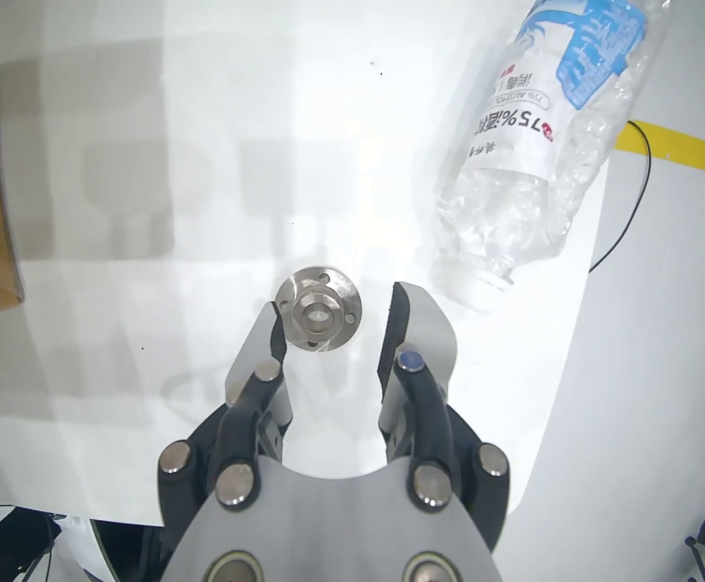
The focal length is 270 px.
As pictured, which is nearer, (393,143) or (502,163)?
(502,163)

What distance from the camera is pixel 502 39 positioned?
0.144 m

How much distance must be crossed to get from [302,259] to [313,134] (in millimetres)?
76

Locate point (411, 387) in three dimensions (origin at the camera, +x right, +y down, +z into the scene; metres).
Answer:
(0.019, 0.026, 0.076)

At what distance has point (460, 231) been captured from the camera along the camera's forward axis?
0.144m

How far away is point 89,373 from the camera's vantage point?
187mm

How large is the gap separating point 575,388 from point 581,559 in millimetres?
887

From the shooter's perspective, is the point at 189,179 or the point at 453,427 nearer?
the point at 453,427

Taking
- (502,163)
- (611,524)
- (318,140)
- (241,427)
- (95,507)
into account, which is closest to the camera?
(241,427)

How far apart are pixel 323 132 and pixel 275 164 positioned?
3.4 centimetres

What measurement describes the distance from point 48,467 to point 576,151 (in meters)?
0.418

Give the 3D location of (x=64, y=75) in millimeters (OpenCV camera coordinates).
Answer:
(-167, -135, 141)

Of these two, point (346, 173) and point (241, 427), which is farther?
point (346, 173)

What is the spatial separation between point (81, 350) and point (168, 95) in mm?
178

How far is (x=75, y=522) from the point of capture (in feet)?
1.720

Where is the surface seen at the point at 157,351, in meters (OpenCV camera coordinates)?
(-0.128, 0.037, 0.185)

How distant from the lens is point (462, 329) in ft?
0.625

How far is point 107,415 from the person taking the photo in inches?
7.68

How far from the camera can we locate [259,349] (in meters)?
0.095

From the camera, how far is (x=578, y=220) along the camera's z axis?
6.88 inches

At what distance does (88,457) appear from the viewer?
0.661ft

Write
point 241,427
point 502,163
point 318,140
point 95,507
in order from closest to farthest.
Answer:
1. point 241,427
2. point 502,163
3. point 318,140
4. point 95,507

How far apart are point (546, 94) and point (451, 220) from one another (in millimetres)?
68
